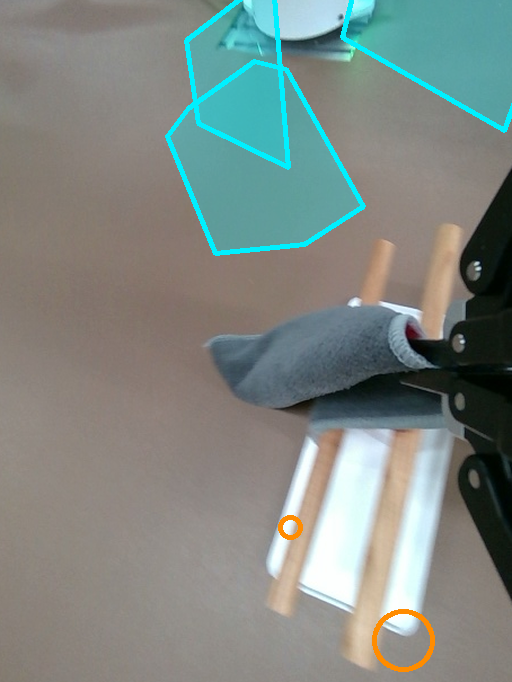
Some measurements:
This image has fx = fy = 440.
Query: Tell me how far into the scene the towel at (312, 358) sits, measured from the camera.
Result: 19.9 cm
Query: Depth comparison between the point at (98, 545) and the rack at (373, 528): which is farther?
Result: The point at (98, 545)
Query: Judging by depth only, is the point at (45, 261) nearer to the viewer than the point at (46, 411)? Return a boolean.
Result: False
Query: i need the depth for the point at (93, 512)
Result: 37.9 cm
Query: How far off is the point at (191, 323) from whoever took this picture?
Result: 43.3 cm
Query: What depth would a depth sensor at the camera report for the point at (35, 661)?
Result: 34.3 cm
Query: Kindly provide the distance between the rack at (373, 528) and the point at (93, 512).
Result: 26.5 cm
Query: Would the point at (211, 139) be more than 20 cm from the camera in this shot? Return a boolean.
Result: True
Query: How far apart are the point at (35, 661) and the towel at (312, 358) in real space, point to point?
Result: 34.3 cm
